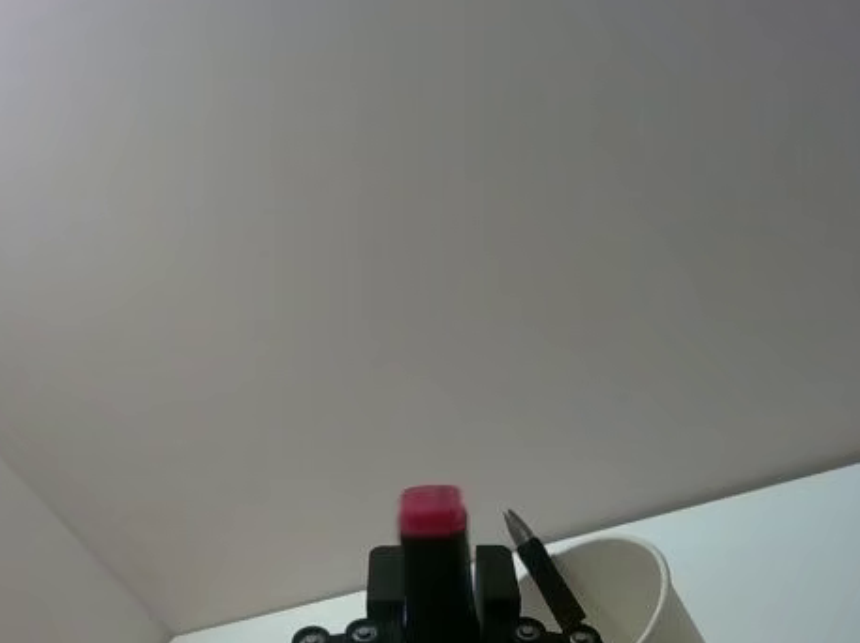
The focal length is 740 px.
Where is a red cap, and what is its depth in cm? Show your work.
Location: (430, 512)
Opposite edges: (399, 511), (465, 511)
Size in the image = 465 - 399 = 66 px
True size ~ 1.3 cm
Distance from the camera = focal length * true size / size in the image = 740 * 1.3 / 66 = 14.6 cm
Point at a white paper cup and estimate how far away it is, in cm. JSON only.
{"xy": [618, 578], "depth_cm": 30.7}
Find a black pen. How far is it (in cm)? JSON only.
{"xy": [542, 561], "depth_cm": 31.4}
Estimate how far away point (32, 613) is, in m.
0.898
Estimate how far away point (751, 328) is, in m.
0.410
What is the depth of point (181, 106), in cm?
50.0
